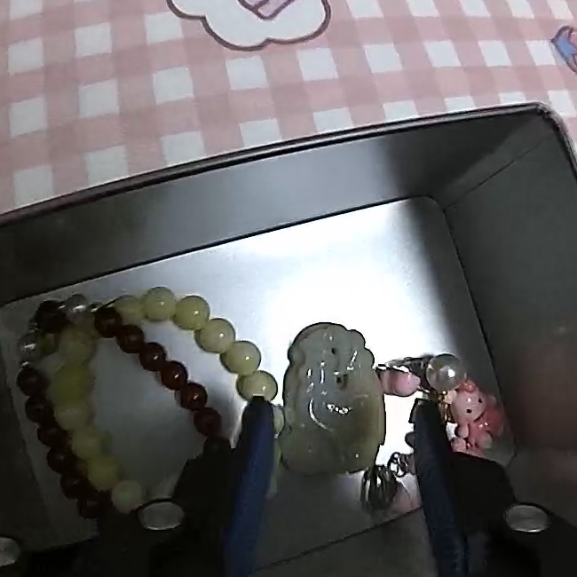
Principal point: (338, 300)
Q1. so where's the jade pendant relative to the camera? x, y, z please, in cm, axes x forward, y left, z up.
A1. (14.7, 0.2, -3.3)

